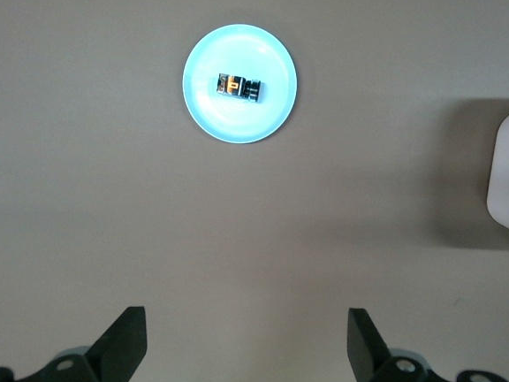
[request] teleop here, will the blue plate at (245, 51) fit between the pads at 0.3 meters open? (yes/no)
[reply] yes
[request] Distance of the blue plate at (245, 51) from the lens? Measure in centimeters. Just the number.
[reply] 55.3
